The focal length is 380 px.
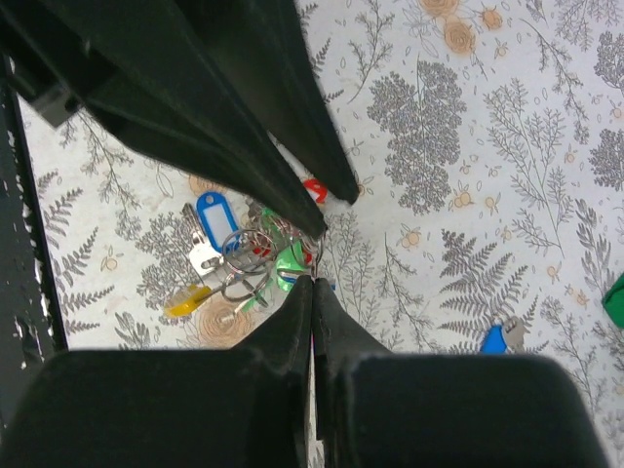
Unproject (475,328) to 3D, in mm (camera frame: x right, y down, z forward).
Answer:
(137, 77, 326)

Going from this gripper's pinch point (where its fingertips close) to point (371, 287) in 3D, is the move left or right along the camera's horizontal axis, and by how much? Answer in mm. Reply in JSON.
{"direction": "right", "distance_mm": 46}

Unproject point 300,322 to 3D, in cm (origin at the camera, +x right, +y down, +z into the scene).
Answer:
(-0.4, 2.1, 9.6)

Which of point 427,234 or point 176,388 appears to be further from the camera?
point 427,234

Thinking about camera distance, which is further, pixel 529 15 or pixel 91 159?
pixel 529 15

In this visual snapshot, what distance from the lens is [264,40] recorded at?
0.092m

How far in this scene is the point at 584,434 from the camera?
0.030 meters

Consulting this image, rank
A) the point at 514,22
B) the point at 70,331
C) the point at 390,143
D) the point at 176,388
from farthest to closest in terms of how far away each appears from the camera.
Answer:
the point at 514,22, the point at 390,143, the point at 70,331, the point at 176,388

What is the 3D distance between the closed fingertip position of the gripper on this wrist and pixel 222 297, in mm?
153

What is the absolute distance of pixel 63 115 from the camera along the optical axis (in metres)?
0.121

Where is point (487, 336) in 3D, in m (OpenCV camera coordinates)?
(0.148, 0.085, 0.327)

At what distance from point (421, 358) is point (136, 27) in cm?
8.0

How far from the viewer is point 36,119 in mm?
261

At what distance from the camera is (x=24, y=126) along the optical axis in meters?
0.260

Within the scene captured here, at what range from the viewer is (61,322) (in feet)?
0.865

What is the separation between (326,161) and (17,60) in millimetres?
91

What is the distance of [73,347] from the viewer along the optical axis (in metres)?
0.263

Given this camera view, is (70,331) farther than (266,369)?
Yes

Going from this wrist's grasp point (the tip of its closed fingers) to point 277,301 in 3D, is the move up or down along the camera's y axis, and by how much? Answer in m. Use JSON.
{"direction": "down", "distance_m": 0.030}

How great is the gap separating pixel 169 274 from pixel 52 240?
3.20 inches

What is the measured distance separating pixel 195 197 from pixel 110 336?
115 mm

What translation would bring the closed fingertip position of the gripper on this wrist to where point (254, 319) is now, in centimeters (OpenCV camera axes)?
(-4.5, 4.3, 13.9)

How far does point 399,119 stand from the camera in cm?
31.6

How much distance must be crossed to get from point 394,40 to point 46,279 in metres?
0.323

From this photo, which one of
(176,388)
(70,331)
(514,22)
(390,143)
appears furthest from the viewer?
(514,22)

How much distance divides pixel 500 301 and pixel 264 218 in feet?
0.711

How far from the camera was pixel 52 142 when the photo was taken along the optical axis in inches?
10.35
